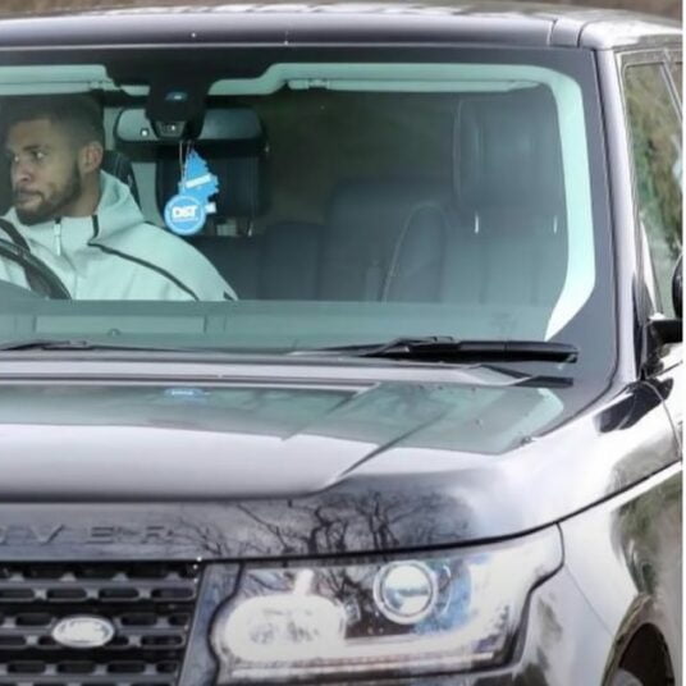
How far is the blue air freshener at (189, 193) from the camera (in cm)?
1171.1
